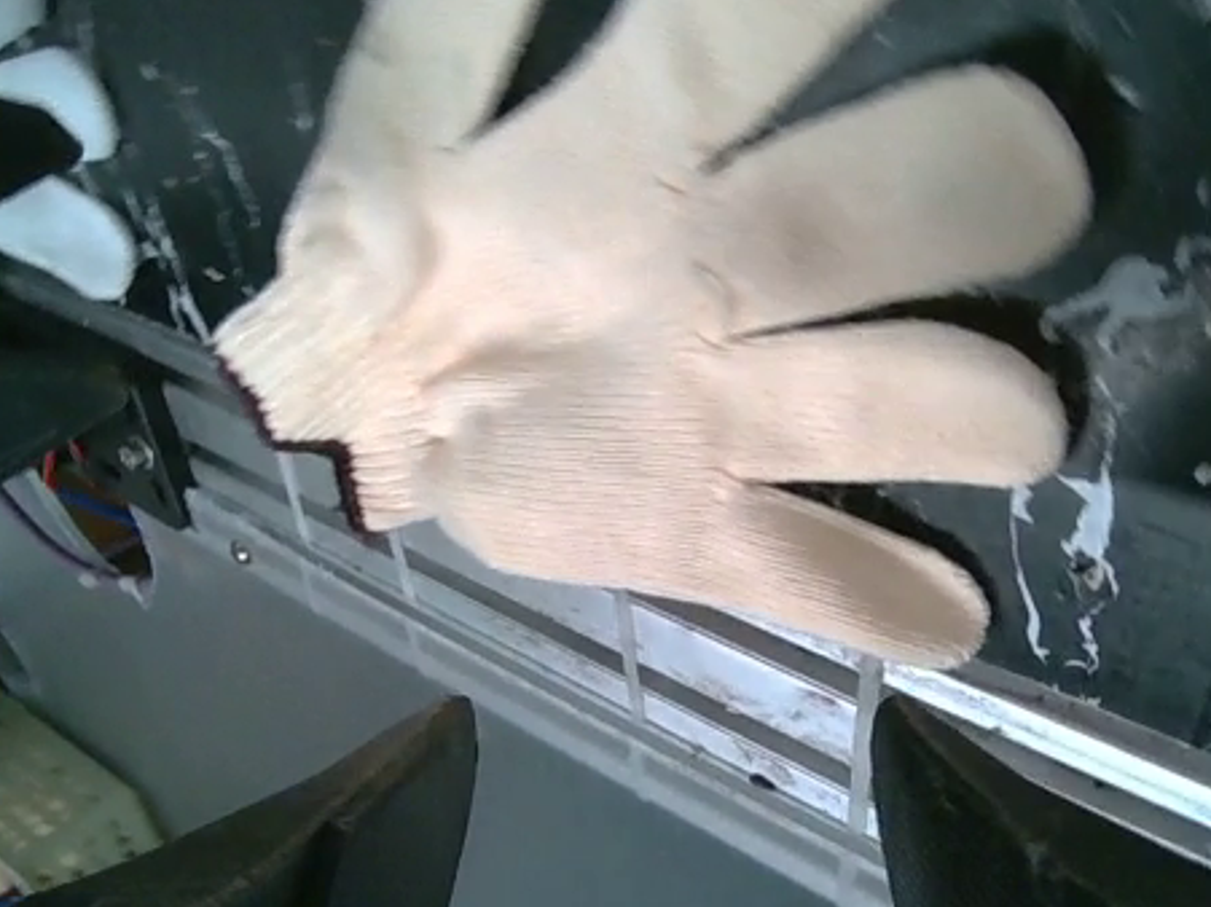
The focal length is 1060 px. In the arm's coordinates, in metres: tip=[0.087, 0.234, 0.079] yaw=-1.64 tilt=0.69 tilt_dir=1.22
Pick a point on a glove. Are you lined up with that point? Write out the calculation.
Glove: at (538, 315)
Where the gripper would land if it went straight down: (924, 490)
Error right in the picture ≈ -0.088 m
Error up in the picture ≈ 0.012 m
Picture right, in the arm's axes = (cos(yaw), sin(yaw)) = (cos(-1.64), sin(-1.64)) = (-0.069, -0.998)
Picture up, in the arm's axes = (-sin(yaw), cos(yaw)) = (0.998, -0.069)
Move = error right * picture right + error up * picture up = -0.088 * (-0.069, -0.998) + 0.012 * (0.998, -0.069) = (0.018, 0.087) m
Goal = tip + move = (0.087, 0.234) + (0.018, 0.087) = (0.105, 0.321) m
Length of the move = sqrt(0.018^2 + 0.087^2) = 0.089 m
Lined up (within 0.02 m)? 0.089 >= 0.02, so no
